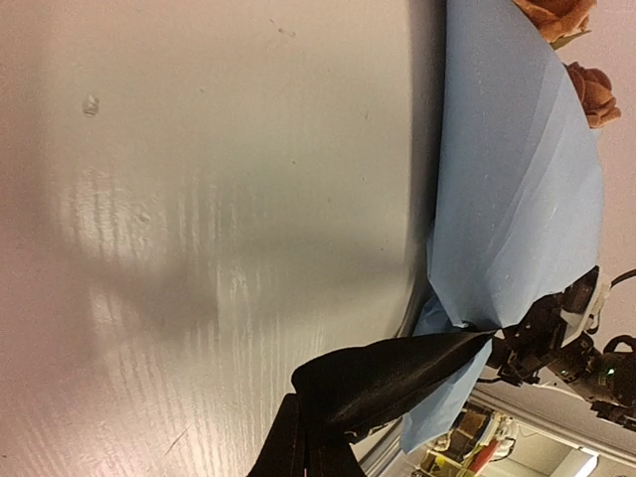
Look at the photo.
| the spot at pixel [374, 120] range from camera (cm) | 14.7 |
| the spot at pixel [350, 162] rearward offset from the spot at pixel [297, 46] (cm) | 4.0 |
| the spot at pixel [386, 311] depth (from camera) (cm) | 22.0 |
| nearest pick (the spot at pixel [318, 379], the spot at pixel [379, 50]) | spot at pixel [318, 379] |
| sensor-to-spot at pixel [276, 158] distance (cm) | 11.1 |
